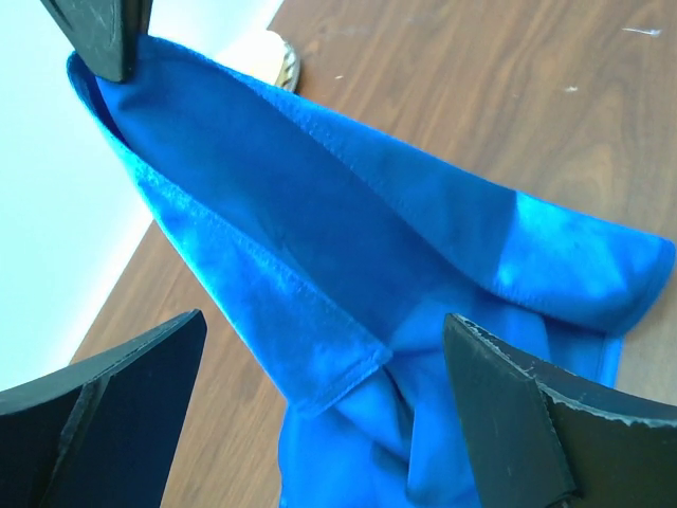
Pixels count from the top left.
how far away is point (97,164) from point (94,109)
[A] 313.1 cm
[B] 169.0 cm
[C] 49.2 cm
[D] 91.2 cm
[C] 49.2 cm

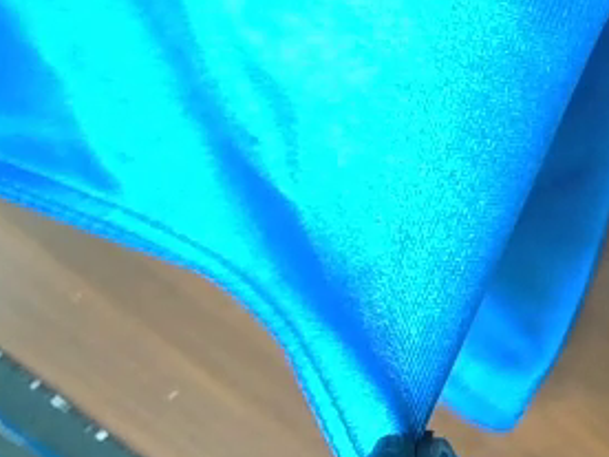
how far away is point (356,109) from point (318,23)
1.7 cm

